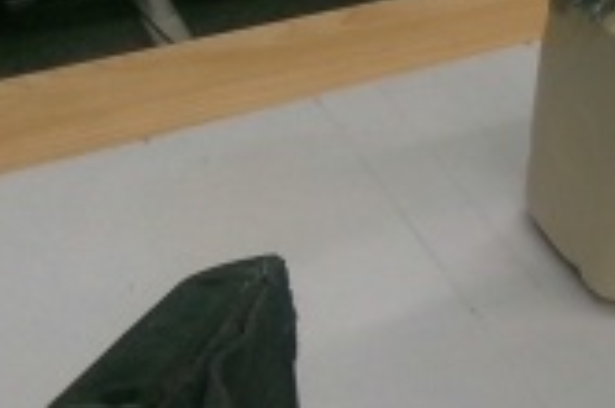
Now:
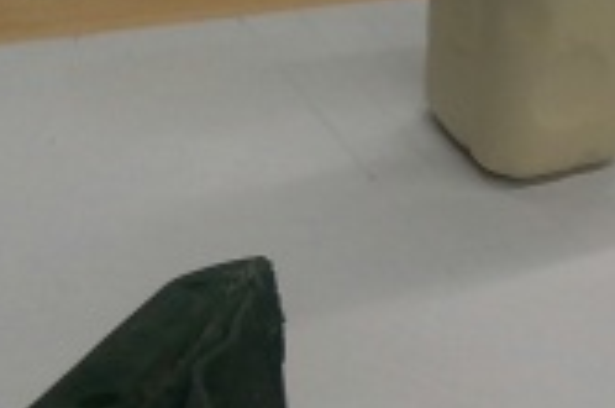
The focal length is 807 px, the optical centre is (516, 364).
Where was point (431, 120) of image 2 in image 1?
[532, 226]
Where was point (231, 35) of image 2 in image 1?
[310, 120]
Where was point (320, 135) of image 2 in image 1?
[414, 252]
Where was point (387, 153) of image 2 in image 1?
[487, 273]
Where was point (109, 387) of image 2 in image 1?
on the gripper
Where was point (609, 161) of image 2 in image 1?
out of view
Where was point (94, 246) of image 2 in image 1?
out of view
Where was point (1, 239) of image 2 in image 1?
out of view
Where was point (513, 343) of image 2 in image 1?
out of view
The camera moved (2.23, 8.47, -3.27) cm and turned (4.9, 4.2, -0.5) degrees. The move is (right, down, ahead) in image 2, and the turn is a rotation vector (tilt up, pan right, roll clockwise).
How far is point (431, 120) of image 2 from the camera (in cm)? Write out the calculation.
In image 1: (532, 226)
Lens distortion: small
With the camera's turn undone = (532, 226) rotated by (-4.9, -4.2, 0.5) degrees = (474, 296)
Disparity in y = 296 - 120 = 176 px
Pixels from centre = 296 - 364 = -68 px
Depth = (focal length · move down - pixels from centre · move ahead) / disparity = (807 · 8.47 - (-68) · (-3.27)) / 176 = (6835.29 - 222.36) / 176 = 6612.93 / 176 = 37.6 cm
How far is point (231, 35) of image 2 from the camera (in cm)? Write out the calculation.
In image 1: (310, 120)
Lens distortion: small
With the camera's turn undone = (310, 120) rotated by (-4.9, -4.2, 0.5) degrees = (253, 187)
Disparity in y = 187 - 35 = 152 px
Pixels from centre = 187 - 364 = -177 px
Depth = (focal length · move down - pixels from centre · move ahead) / disparity = (807 · 8.47 - (-177) · (-3.27)) / 152 = (6835.29 - 578.79) / 152 = 6256.5 / 152 = 41.2 cm
